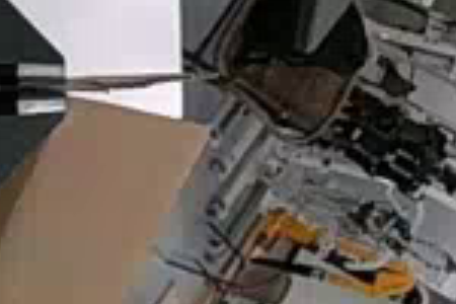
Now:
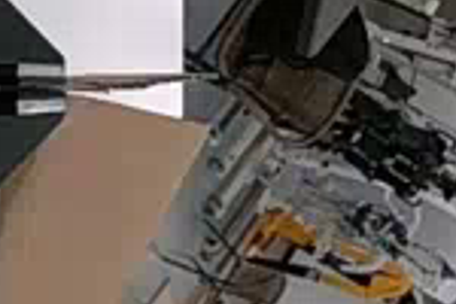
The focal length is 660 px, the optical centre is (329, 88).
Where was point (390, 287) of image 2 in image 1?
[395, 283]
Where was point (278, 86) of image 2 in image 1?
[277, 85]
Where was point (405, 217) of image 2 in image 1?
[408, 212]
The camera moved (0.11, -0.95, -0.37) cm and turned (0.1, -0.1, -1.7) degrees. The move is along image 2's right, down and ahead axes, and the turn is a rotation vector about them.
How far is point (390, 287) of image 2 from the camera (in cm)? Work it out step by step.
Same point in image 1: (395, 283)
Lens distortion: small
Without the rotation = (395, 283) rotated by (-0.1, 0.1, 1.7) degrees = (390, 286)
Disparity in y = 286 - 287 = -1 px, too small to triangulate
Estimated depth ≈ 633.2 cm
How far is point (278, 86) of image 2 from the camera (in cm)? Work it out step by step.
Same point in image 1: (277, 85)
Lens distortion: small
Without the rotation = (277, 85) rotated by (-0.1, 0.1, 1.7) degrees = (278, 85)
Disparity in y = 85 - 86 = -1 px, too small to triangulate
Estimated depth ≈ 226.2 cm
